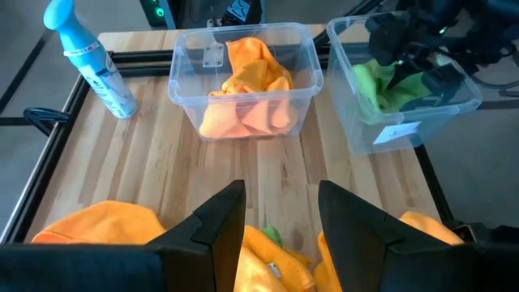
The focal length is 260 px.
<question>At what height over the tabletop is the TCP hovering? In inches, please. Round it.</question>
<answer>14 inches</answer>
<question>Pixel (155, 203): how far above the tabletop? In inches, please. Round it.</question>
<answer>0 inches</answer>
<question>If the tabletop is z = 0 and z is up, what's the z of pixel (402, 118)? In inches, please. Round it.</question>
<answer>6 inches</answer>
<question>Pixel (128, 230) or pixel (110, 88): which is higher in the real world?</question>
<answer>pixel (110, 88)</answer>
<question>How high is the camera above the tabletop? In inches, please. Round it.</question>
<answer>18 inches</answer>
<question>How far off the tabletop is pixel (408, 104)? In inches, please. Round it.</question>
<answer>4 inches</answer>
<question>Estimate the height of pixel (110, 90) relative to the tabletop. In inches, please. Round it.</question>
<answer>3 inches</answer>
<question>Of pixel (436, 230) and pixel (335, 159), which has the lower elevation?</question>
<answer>pixel (335, 159)</answer>
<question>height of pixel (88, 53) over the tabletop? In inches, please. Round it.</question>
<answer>7 inches</answer>
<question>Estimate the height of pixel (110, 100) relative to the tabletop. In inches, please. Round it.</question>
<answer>2 inches</answer>
